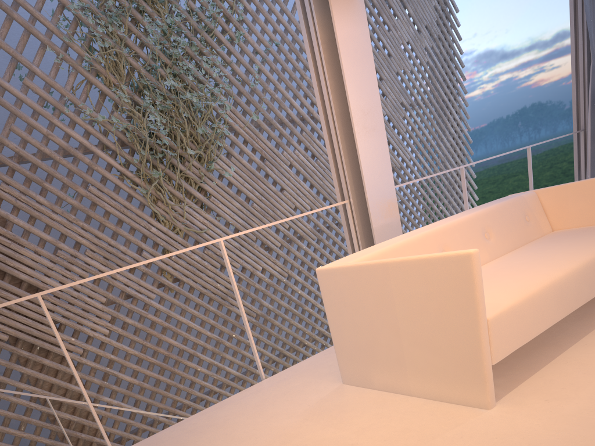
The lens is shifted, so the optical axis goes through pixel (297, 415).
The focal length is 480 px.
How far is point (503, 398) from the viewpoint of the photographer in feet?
3.61

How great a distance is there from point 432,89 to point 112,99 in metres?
3.18

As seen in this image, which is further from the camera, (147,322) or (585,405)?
(147,322)

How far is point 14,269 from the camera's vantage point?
2357 millimetres

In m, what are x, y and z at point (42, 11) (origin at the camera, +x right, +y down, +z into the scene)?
(-1.85, -2.92, 3.47)

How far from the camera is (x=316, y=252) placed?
3764 millimetres

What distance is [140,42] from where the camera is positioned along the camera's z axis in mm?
2604

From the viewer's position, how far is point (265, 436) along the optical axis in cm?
125

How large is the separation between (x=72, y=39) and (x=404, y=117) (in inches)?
113

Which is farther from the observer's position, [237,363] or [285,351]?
[285,351]

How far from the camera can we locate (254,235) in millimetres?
3301

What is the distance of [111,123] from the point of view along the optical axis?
2.61 m

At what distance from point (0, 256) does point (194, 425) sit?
5.29 feet

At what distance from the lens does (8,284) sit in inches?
92.3

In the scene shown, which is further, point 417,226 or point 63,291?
point 417,226

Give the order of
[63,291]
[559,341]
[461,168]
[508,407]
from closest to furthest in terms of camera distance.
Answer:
1. [508,407]
2. [559,341]
3. [461,168]
4. [63,291]

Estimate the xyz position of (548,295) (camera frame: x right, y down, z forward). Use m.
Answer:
(0.59, -0.28, 1.13)

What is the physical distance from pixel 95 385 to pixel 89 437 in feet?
5.21

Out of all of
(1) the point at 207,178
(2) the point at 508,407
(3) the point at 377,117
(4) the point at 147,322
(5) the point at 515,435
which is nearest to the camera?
(5) the point at 515,435

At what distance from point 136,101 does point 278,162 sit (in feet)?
3.39

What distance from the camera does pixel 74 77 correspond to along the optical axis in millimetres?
2477

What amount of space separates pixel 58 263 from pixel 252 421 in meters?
1.77

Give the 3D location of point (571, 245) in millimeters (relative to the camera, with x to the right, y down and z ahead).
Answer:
(782, -485, 1365)
